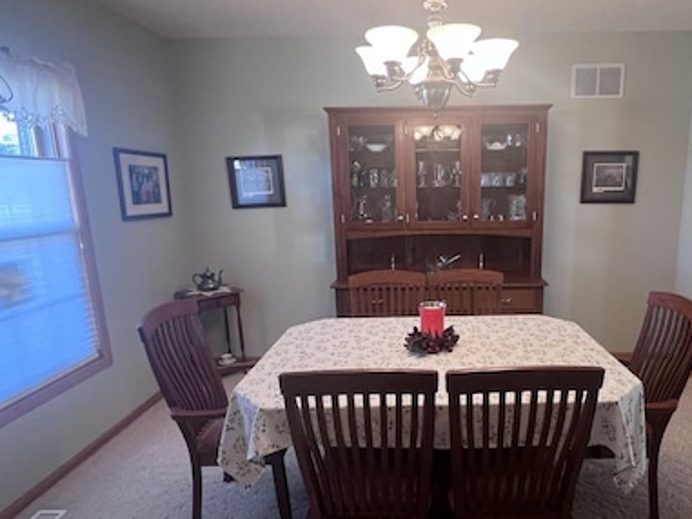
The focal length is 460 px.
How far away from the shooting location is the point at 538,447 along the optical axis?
1265 mm

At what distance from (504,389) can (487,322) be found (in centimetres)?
107

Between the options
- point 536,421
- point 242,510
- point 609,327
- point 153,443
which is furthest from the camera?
point 609,327

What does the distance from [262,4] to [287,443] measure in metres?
2.54

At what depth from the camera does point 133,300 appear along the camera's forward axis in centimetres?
321

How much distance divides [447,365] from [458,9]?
91.8 inches

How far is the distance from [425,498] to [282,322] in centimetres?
268

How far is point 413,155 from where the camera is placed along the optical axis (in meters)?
3.21

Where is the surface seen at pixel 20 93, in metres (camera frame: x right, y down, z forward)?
(-1.40, -0.73, 2.39)

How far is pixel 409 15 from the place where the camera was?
3.00m

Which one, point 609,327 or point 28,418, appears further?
point 609,327

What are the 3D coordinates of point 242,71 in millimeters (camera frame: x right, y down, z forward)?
(-703, -1371, 3642)

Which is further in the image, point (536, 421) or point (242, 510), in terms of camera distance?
point (242, 510)

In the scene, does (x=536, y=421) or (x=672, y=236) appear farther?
(x=672, y=236)

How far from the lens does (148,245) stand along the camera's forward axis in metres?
3.38

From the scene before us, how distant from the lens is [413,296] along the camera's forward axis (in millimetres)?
2523

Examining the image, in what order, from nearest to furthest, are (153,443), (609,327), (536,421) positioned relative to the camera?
(536,421) → (153,443) → (609,327)

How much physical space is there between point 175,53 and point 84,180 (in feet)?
4.51

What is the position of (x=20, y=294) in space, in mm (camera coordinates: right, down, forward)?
(-1484, 180, 2480)

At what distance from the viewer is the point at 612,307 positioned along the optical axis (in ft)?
11.1

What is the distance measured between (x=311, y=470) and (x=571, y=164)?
9.80ft

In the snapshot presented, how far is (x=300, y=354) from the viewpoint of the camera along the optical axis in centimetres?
197

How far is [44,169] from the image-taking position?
266 cm
